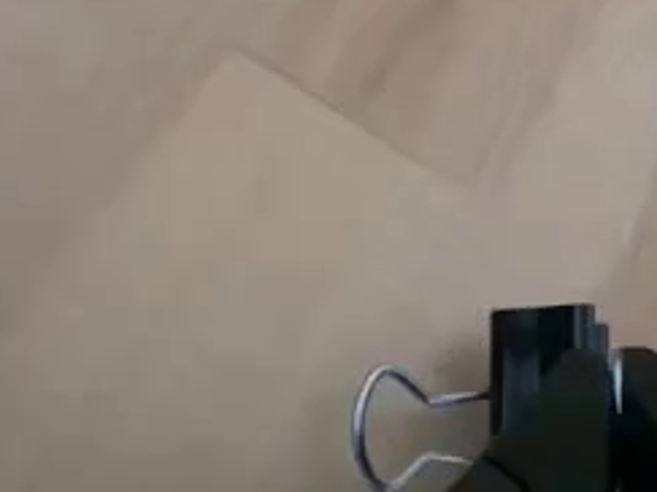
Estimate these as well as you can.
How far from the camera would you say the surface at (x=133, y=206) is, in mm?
127 millimeters
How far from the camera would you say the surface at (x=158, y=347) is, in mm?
122 millimeters
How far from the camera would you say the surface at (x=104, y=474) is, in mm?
116 millimeters
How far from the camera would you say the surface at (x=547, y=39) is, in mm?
152 millimeters
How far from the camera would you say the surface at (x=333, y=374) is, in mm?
125 millimeters
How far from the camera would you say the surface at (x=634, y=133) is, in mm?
150 millimeters
